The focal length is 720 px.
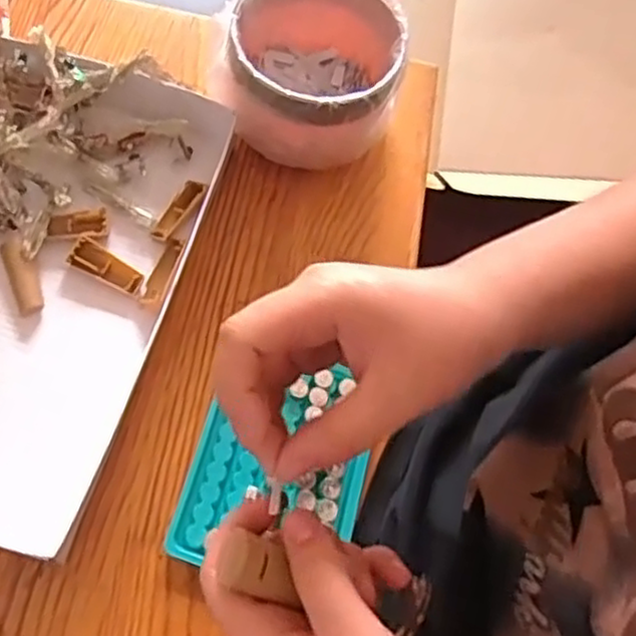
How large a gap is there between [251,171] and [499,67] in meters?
0.30

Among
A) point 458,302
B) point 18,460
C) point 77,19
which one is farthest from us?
point 77,19

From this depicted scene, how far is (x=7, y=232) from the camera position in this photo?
441 millimetres

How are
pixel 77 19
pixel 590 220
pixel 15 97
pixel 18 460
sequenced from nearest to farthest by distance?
pixel 590 220 < pixel 18 460 < pixel 15 97 < pixel 77 19

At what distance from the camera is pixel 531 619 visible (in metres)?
0.32

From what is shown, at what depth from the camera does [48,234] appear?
44.8cm

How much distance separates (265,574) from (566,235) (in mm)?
200

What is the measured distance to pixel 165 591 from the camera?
40.1 cm

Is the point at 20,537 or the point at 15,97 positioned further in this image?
the point at 15,97

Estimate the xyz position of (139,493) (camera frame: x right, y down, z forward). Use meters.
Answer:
(-0.102, 0.097, 0.416)

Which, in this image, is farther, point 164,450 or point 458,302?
point 164,450

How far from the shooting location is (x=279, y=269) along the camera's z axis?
47.6 cm

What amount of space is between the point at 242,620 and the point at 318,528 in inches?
1.73

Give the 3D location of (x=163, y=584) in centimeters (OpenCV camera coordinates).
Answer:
(-8.4, 13.9, 40.1)

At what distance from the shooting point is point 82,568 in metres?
0.40

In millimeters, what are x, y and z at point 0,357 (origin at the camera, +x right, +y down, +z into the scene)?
(-193, 24, 426)

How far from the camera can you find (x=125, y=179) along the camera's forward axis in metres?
0.48

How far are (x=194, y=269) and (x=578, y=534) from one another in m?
0.26

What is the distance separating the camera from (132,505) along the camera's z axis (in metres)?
0.41

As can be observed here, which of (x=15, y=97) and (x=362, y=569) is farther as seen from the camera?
(x=15, y=97)

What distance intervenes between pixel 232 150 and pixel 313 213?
7.3 cm

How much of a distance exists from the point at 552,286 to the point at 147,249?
25.5cm

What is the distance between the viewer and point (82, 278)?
446 millimetres
